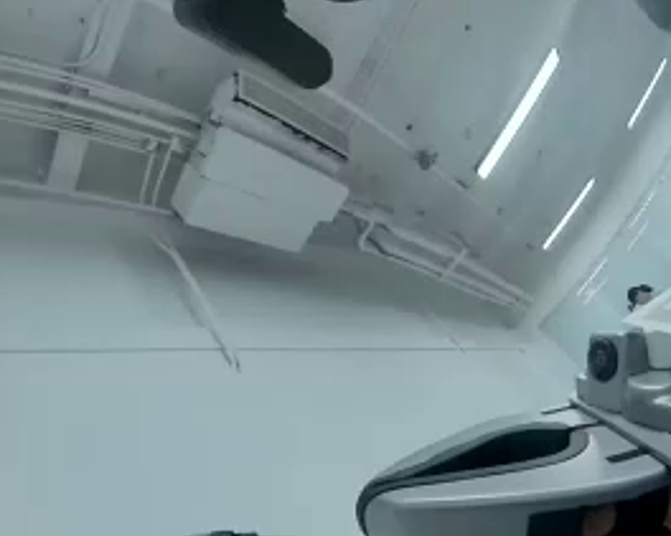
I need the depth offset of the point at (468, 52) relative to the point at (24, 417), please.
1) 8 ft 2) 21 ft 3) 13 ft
1
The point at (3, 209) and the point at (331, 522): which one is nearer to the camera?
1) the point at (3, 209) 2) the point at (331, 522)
2
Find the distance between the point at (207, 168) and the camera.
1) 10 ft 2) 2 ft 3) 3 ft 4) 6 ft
4
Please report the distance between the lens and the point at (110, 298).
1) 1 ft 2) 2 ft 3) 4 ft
3
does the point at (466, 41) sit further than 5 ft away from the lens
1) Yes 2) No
1
